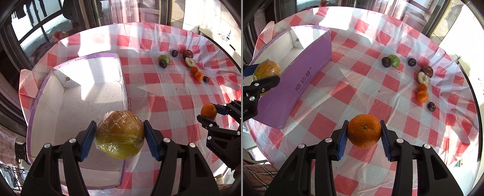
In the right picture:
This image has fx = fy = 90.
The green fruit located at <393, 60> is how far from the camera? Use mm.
323mm or so.
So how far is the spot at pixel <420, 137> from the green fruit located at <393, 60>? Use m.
The distance is about 0.290m.
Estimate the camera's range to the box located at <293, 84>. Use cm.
Looks like 16.1cm.
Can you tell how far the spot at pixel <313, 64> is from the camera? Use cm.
It's roughly 20.7cm from the lens.
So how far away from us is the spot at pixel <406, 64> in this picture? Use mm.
I'd estimate 374mm.
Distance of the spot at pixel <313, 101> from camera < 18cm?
no
